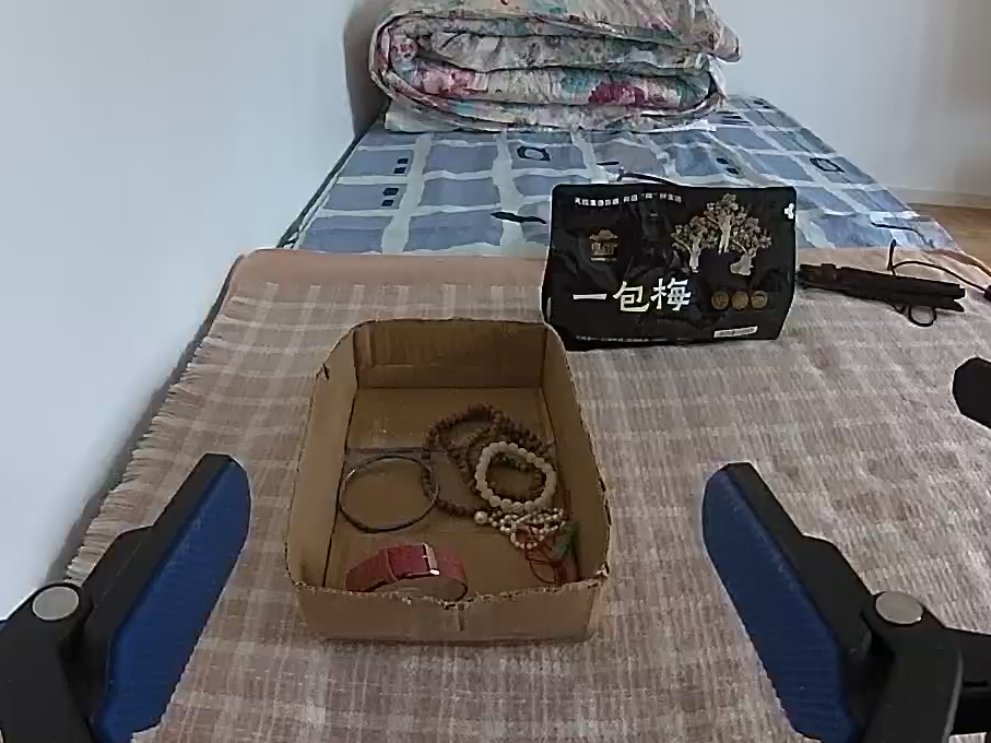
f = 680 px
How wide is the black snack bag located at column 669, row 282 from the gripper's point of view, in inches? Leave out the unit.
5.9

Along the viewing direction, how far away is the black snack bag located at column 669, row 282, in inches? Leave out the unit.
23.1

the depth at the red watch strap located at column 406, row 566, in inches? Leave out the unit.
12.7

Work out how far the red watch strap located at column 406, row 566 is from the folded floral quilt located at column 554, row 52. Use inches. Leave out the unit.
44.8

